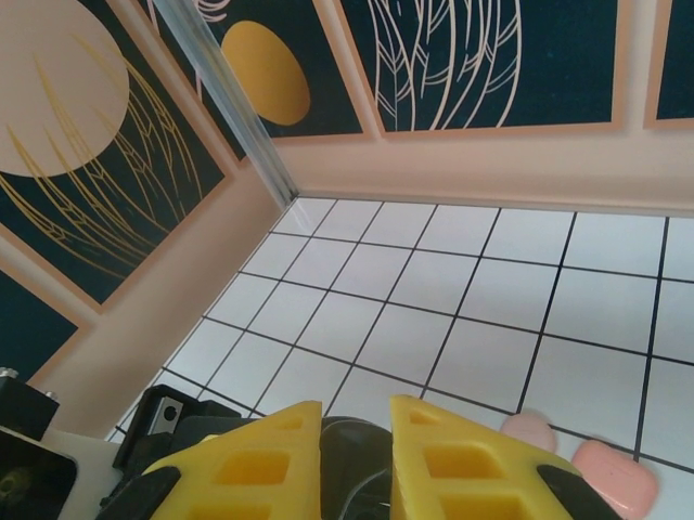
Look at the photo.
Input: Say which is nearer to the lens: the surface at (511, 183) or the surface at (462, 476).
Output: The surface at (462, 476)
Input: Say which is nearer to the lens: the surface at (185, 248) or the surface at (531, 371).
Output: The surface at (531, 371)
Input: Say which is nearer to the lens: the surface at (26, 259) or the surface at (133, 465).
Output: The surface at (133, 465)
Input: The surface at (257, 404) is how far from the camera (cm)?
Output: 54.9 cm
Input: If you stretched a string from the surface at (133, 465) straight to the surface at (531, 371), how long would it be (cm)?
Output: 40.2 cm
Input: What is the direct line distance between the surface at (462, 476) and the surface at (185, 248) (cm)?
Output: 74.1 cm
